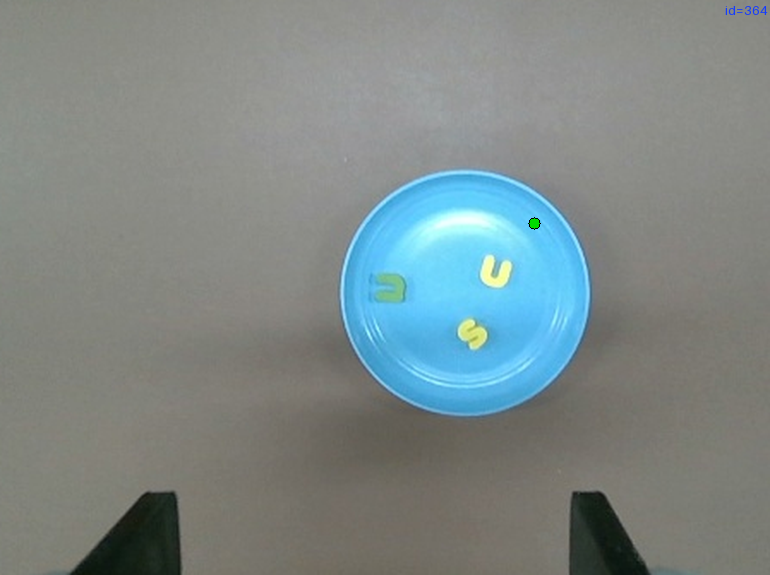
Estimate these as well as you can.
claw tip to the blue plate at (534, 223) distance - 39.6 centimeters
